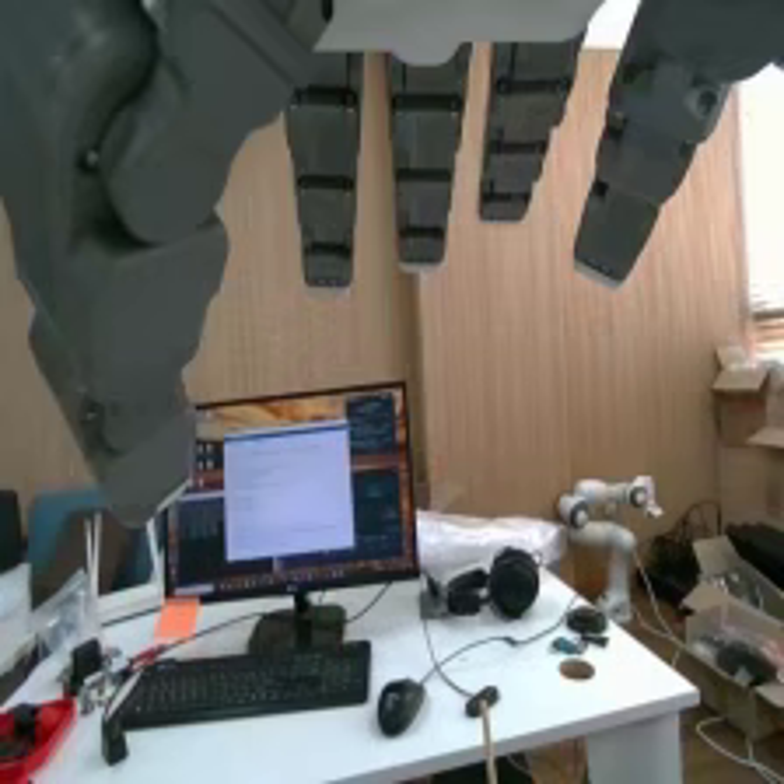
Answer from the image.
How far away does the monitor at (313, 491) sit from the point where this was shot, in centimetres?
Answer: The depth is 101.7 centimetres.
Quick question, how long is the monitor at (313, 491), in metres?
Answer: It comes to about 0.494 metres.
